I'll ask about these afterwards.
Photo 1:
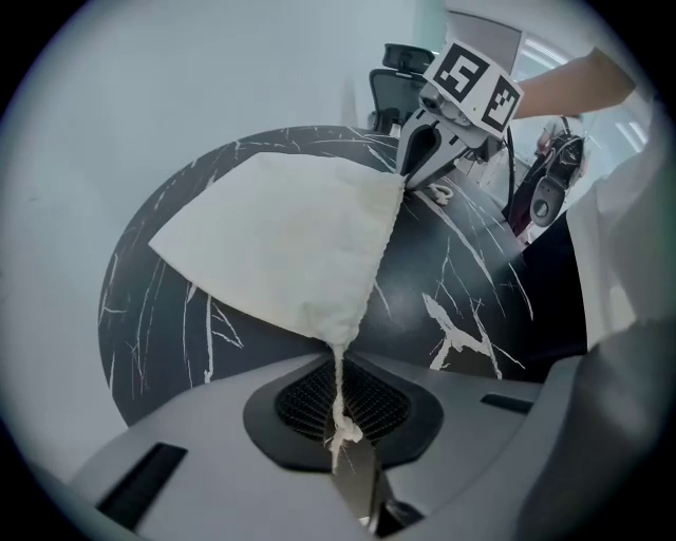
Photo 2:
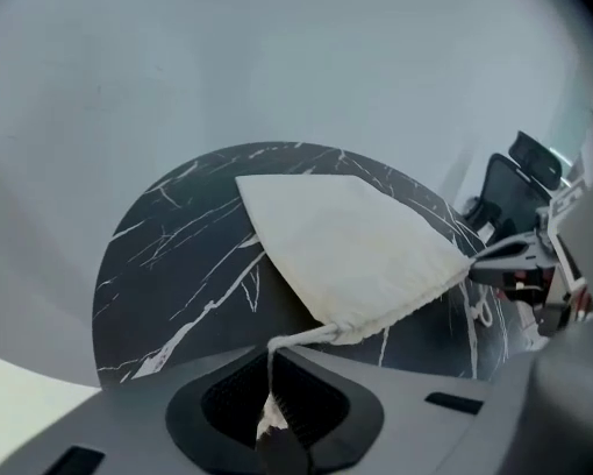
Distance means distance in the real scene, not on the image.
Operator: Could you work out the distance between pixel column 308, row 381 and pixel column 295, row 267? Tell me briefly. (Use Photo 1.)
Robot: Close to 9.6 centimetres.
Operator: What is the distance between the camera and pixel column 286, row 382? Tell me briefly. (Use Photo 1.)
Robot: Its depth is about 6.2 centimetres.
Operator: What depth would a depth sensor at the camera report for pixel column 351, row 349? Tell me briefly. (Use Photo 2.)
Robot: 13.4 centimetres or so.
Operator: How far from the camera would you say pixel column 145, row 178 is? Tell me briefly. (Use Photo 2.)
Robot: 28.7 centimetres, roughly.
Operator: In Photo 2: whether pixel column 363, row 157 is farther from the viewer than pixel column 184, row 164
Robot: Yes.
